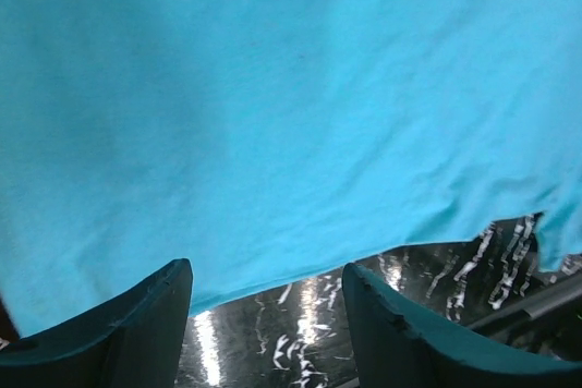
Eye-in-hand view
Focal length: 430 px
my fingertips and the blue cloth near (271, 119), less than 5 cm apart? Answer yes or no.
Answer: no
